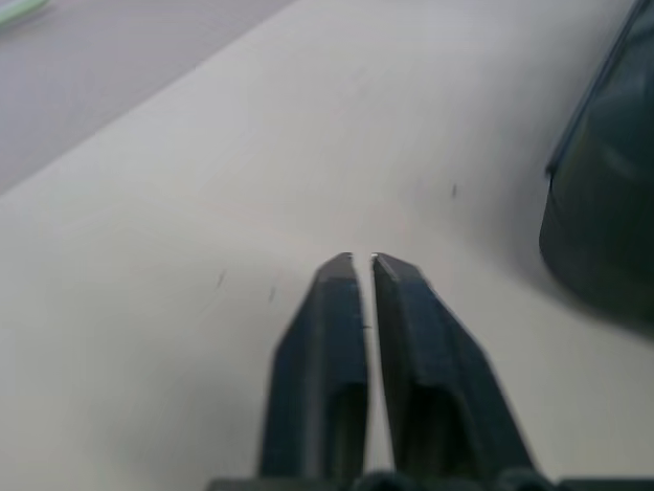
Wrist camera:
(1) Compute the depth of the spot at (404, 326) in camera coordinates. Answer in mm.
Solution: About 68 millimetres.
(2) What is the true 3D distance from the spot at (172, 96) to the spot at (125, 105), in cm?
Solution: About 2.6 centimetres.
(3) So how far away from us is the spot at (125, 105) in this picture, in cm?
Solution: About 22.5 centimetres.
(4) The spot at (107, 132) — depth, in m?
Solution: About 0.211 metres.
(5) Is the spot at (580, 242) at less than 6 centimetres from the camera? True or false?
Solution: False.
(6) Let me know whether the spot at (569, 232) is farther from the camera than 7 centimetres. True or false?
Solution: True.
